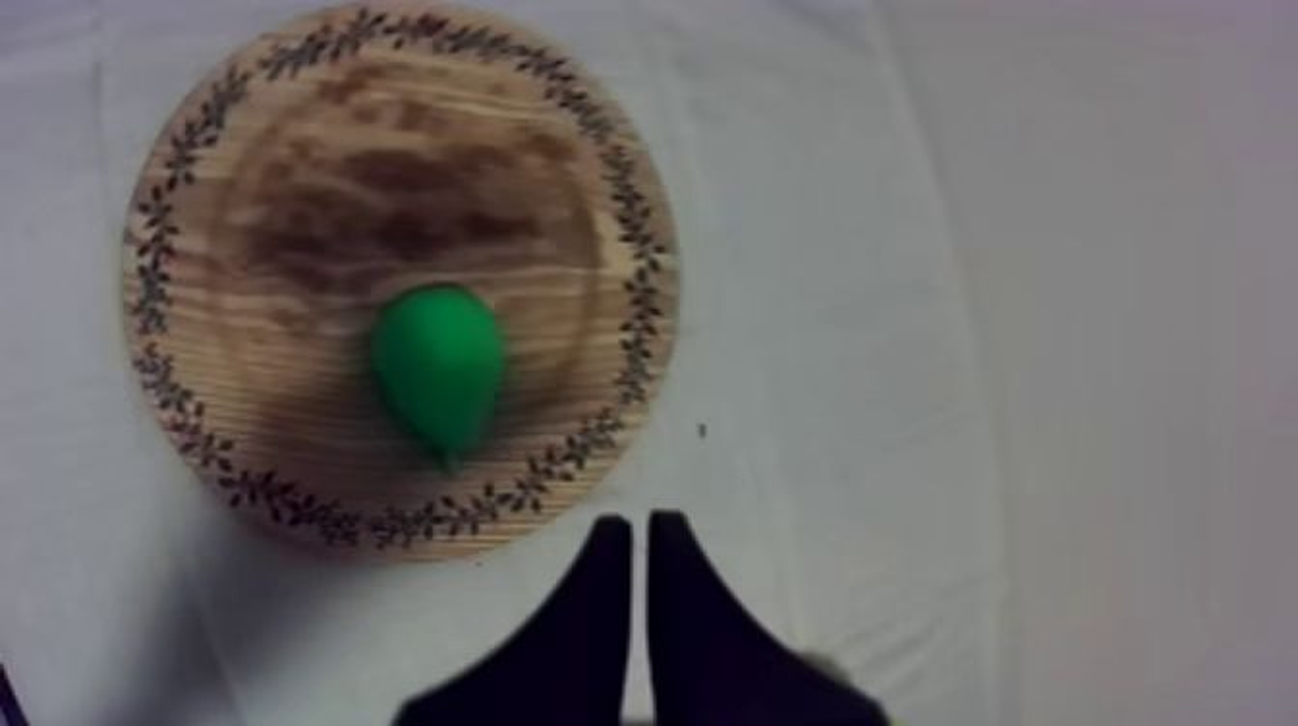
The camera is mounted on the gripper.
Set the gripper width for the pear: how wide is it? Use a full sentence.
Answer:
The pear measures 7.1 cm across.
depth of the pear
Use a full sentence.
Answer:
The image puts the pear at a depth of 32.6 cm.
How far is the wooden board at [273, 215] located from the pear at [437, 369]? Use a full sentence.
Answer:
Going straight from the wooden board to the pear covers 12.6 cm.
